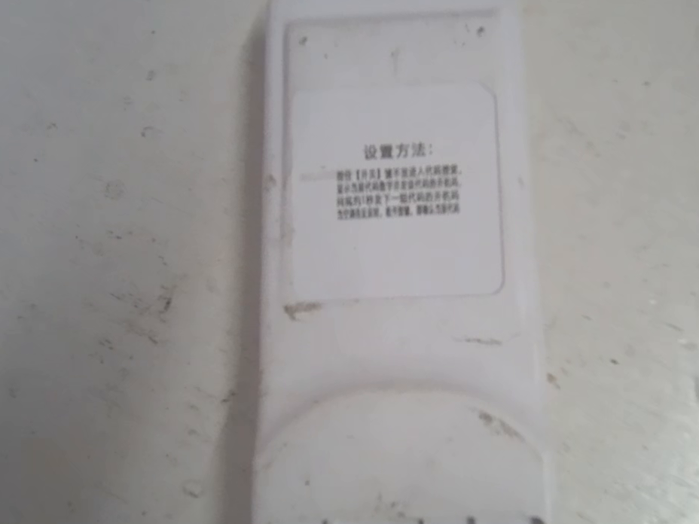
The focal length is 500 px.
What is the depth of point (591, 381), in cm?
10.9
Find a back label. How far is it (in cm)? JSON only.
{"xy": [396, 263], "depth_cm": 10.2}
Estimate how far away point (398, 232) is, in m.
0.102
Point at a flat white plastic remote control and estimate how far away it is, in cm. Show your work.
Location: (394, 331)
Edges: (259, 357), (544, 348)
Apparent size = √((544 − 259)² + (357 − 348)²) = 285 px
Actual size ≈ 5.5 cm
Distance from the camera = focal length × actual size ÷ apparent size = 500 × 5.5 ÷ 285 = 9.6 cm
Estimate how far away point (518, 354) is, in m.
0.097
